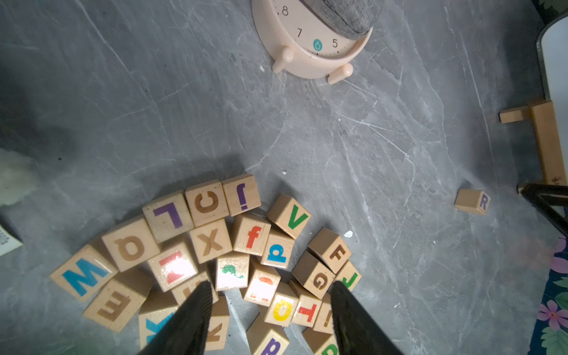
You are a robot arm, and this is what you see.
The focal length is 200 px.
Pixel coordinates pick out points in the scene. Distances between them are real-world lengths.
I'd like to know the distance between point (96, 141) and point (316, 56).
200 mm
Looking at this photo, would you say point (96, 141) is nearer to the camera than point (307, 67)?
Yes
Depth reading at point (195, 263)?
169 mm
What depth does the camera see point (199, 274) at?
166 mm
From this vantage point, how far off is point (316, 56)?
185 mm
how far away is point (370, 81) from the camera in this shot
254 mm
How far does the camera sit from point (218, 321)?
174 mm
